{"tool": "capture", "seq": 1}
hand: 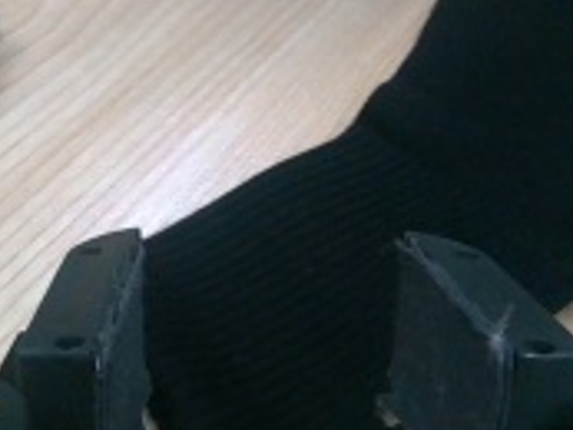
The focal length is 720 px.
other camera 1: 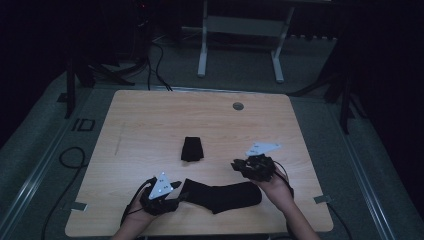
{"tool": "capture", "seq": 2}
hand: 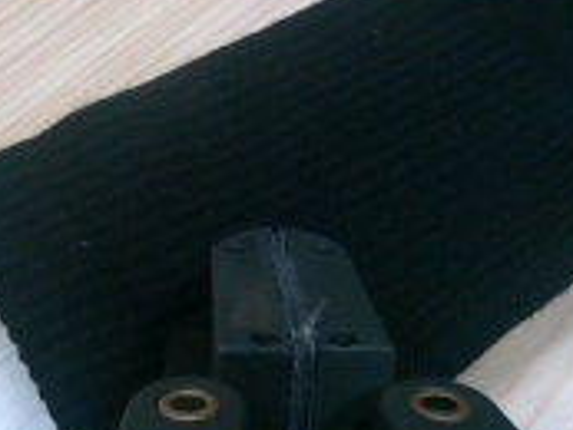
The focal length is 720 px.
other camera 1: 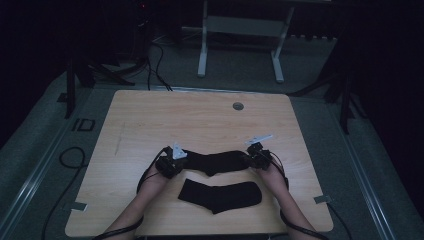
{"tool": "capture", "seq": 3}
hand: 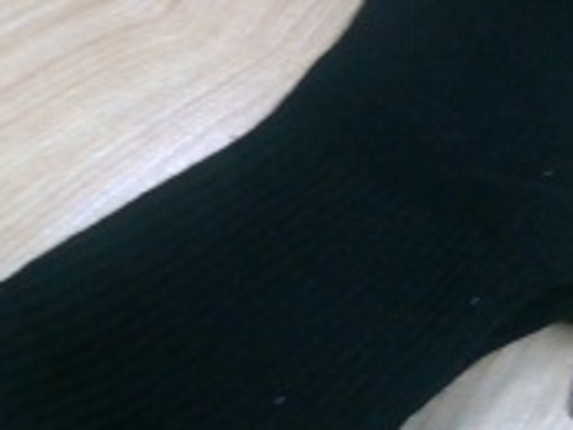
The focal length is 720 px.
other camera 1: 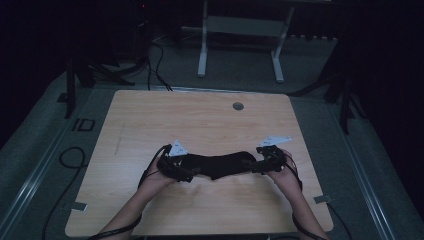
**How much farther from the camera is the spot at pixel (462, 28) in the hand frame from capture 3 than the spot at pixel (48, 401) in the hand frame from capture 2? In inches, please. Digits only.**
4.5

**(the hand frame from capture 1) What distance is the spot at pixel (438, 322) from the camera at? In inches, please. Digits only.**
3.7

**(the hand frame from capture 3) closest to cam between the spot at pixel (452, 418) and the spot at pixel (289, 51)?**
spot at pixel (452, 418)

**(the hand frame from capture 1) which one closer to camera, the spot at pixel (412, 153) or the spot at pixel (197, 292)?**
spot at pixel (197, 292)

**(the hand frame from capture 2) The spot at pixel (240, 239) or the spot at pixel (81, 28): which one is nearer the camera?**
spot at pixel (240, 239)

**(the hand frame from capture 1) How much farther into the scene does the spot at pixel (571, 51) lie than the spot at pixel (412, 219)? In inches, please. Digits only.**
1.8

